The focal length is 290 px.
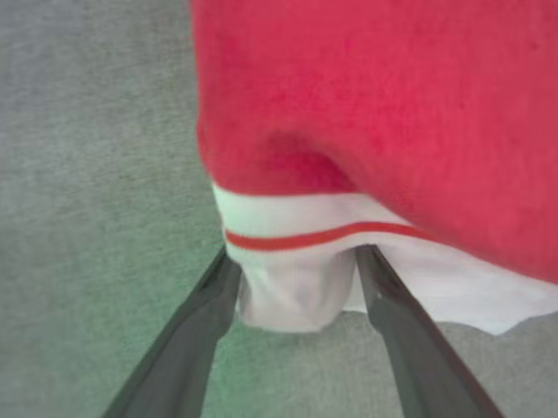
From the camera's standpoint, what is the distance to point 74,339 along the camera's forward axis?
11.5cm

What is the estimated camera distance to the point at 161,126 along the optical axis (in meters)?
0.113

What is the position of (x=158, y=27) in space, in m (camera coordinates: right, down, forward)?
(-0.049, -0.073, 0.115)

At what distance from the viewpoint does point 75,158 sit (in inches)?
4.52

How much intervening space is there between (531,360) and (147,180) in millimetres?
175

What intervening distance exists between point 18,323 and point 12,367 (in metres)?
0.019

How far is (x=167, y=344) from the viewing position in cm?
6.4

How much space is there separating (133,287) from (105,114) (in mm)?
68

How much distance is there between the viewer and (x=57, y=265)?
0.376 ft

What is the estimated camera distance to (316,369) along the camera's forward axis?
0.112m

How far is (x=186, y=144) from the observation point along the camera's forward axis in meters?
0.112

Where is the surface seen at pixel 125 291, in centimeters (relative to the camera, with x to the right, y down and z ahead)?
(-5.8, 3.1, 11.3)

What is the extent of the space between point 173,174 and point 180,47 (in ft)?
0.168

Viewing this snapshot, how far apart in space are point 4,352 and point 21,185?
6.7cm

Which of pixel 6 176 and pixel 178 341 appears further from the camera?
pixel 6 176

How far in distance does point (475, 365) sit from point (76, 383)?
16.0 cm

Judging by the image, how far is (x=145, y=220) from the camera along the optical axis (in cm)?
11.3

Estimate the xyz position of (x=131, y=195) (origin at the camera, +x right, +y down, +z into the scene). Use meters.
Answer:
(-0.056, -0.005, 0.113)

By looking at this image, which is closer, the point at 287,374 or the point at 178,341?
the point at 178,341

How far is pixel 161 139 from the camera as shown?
0.371 ft
